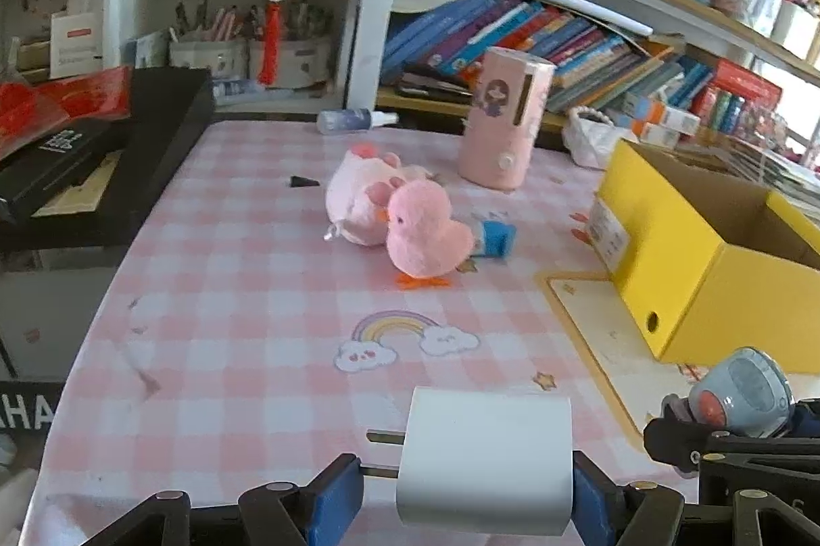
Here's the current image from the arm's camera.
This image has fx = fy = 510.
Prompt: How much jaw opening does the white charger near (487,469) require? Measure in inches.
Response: 1.8

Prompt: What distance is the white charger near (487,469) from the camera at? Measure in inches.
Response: 5.2

